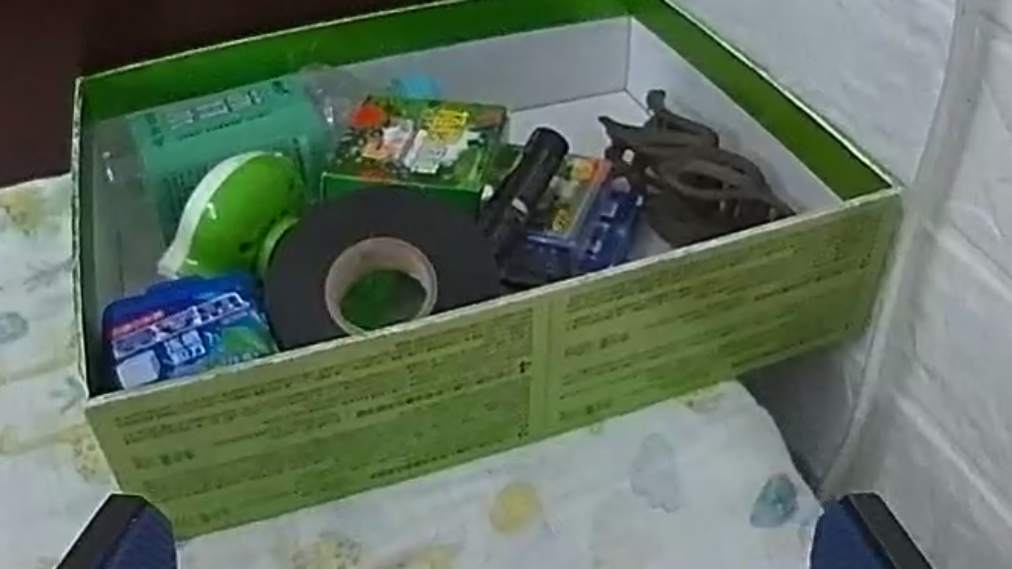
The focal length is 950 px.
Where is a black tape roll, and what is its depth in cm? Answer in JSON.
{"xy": [354, 234], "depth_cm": 30.1}
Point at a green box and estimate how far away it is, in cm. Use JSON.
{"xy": [294, 429], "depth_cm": 26.4}
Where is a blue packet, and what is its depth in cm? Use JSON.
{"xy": [183, 325], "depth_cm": 27.5}
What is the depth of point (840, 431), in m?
0.369
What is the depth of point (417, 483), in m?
0.296
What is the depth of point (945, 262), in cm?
29.9
